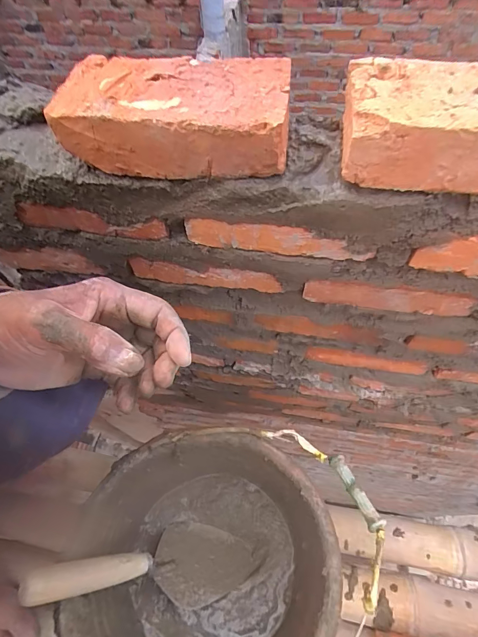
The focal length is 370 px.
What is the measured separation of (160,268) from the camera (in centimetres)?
36.3

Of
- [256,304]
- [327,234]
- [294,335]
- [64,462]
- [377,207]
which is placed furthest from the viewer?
[64,462]

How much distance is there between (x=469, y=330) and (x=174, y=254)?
296mm

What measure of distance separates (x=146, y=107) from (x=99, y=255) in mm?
161

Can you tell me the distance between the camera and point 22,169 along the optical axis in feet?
0.927

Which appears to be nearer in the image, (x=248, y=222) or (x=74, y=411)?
(x=248, y=222)

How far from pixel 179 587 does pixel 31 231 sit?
16.98 inches

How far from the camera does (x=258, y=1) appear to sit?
0.198 m

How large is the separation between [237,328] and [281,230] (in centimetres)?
19.8

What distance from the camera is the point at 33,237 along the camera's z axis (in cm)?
35.1

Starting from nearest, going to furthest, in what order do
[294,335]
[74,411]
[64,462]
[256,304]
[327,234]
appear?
[327,234]
[74,411]
[256,304]
[294,335]
[64,462]

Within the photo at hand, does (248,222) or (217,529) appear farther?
(217,529)

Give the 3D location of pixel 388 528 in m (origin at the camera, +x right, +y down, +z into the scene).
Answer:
(0.222, 0.312, 0.546)

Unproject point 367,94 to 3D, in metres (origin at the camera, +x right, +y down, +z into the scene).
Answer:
(0.078, -0.136, 0.224)

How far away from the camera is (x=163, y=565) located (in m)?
0.450

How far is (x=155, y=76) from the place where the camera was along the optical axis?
256 mm

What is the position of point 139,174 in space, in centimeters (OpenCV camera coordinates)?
(-7.1, -10.3, 26.4)

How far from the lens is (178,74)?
0.837ft

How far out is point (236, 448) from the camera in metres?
0.441

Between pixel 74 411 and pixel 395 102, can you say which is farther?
pixel 74 411

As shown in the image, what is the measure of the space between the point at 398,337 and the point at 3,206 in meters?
0.401

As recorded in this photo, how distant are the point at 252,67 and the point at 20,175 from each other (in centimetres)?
19.2

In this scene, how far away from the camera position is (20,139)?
0.282 m
